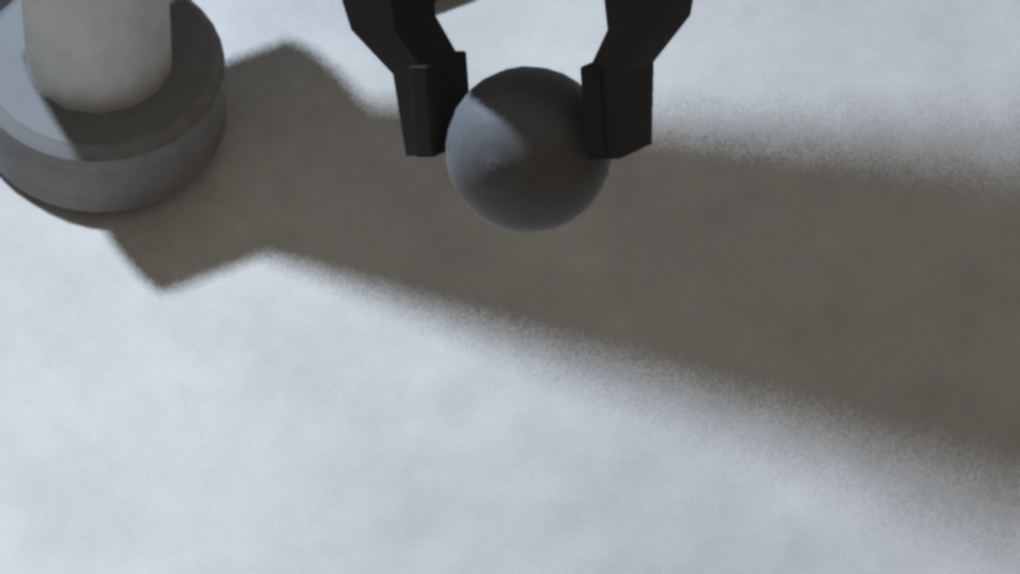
The z-distance from the camera to the ball at 523,151 is 3.7 feet.
The distance from the camera to pixel 593,68 is 3.7 feet.
In this image, the depth of pixel 342,48 is roughly 5.1 feet.
The distance from pixel 546,103 to pixel 127,136 is 1.3 feet.
Looking through the camera, pixel 406,257 is about 5.0 feet away.
From where the picture was taken, pixel 127,136 is about 4.9 feet away.
Given pixel 74,122 and pixel 546,103, the farther one from the lens is pixel 74,122.
The estimated depth of pixel 158,139 from the camera is 4.9 feet.
